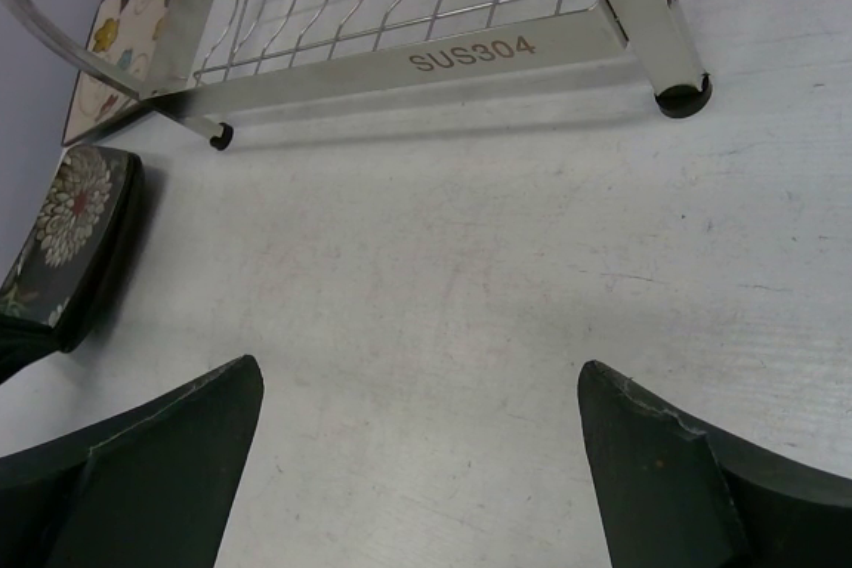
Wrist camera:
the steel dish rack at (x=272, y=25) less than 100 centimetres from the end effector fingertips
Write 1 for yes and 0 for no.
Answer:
1
